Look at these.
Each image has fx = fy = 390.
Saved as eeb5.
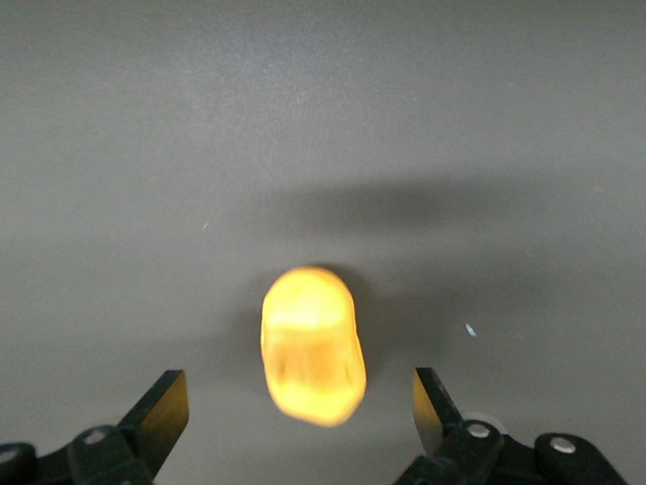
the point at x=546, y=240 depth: 23.7cm.
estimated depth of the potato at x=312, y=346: 20.6cm.
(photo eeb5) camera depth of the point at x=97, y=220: 23.5cm.
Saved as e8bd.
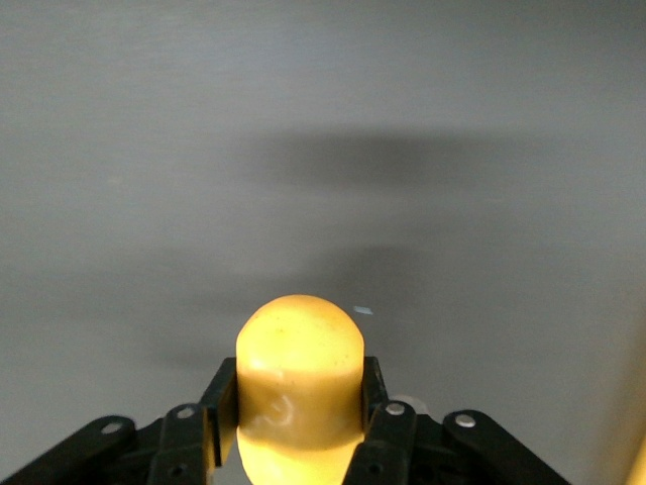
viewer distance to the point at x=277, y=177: 23.7cm.
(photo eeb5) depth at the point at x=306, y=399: 21.3cm.
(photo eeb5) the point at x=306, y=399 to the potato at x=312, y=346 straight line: 3.2cm.
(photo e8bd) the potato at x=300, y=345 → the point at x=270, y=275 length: 12.3cm.
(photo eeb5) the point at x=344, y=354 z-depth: 21.0cm.
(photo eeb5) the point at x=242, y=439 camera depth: 26.9cm.
